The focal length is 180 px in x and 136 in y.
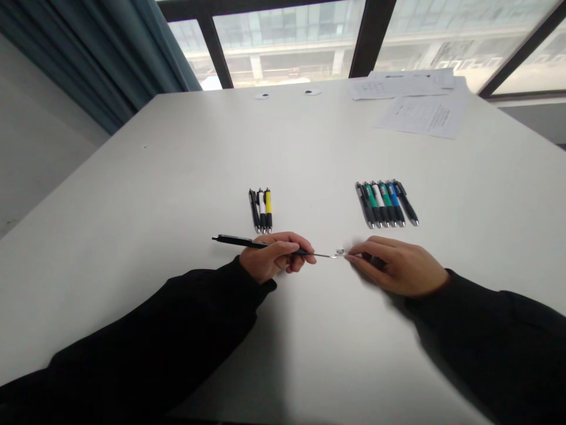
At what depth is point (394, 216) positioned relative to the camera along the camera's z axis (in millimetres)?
343

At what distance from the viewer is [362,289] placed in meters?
0.275

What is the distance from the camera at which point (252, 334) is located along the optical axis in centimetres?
22.5

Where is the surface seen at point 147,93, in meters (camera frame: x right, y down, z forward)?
(-0.757, -0.886, 1.002)

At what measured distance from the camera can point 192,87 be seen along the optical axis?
98.2cm

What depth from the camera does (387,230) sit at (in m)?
0.334

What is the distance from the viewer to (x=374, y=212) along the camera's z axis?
350mm

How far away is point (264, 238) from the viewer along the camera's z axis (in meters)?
0.256

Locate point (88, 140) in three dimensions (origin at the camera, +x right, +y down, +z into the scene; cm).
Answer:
(-122.3, -60.3, 111.5)

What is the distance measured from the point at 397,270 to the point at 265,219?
0.227 metres

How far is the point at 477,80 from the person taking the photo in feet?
3.785

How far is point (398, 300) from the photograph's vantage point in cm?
25.9

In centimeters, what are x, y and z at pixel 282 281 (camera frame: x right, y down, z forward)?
(-0.2, 14.4, 28.9)
